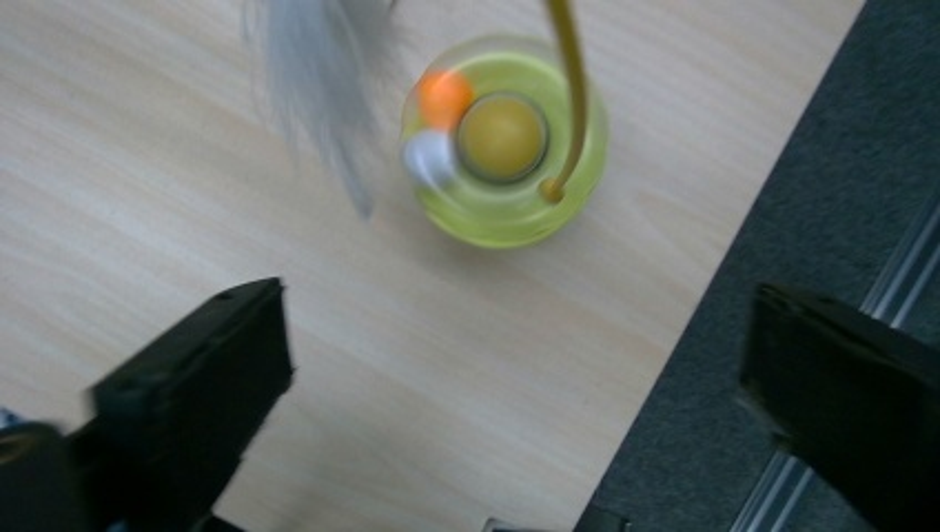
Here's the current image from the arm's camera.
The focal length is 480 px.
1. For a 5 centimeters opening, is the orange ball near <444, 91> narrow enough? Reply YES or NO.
YES
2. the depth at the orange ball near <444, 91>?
7.6 inches
